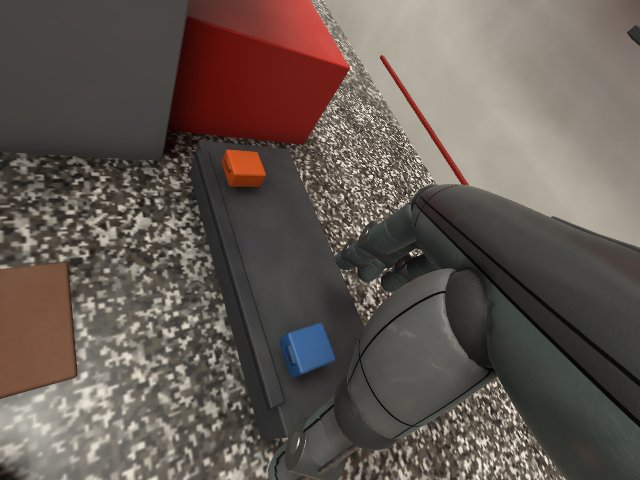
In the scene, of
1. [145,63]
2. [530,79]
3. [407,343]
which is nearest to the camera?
[407,343]

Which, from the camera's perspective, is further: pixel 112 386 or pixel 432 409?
pixel 112 386

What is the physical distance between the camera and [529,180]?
4.501ft

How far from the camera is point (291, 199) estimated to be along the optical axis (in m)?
0.316

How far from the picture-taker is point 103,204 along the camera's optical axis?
0.282m

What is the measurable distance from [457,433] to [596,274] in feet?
1.198

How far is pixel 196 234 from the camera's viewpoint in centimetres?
31.2

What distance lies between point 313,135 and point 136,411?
0.416m

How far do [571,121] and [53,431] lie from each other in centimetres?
166.7

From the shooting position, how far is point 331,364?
0.246 m

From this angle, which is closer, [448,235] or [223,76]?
[448,235]

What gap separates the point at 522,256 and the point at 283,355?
18.1cm

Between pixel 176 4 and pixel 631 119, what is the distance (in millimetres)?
1513

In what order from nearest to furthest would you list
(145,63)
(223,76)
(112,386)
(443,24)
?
(112,386) → (145,63) → (223,76) → (443,24)

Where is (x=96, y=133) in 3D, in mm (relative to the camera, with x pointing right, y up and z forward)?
(-200, 95, 280)

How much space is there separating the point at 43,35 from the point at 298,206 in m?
0.218

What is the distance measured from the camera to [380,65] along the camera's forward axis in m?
1.968

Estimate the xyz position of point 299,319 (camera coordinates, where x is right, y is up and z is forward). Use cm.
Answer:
(-1.7, -6.4, 25.2)

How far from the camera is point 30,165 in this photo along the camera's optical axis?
269 mm

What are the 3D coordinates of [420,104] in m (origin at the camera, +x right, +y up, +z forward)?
(0.567, 0.765, 1.767)

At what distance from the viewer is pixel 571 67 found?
1.222 meters

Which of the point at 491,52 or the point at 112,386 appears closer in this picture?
the point at 112,386

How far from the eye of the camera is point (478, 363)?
8.1 centimetres
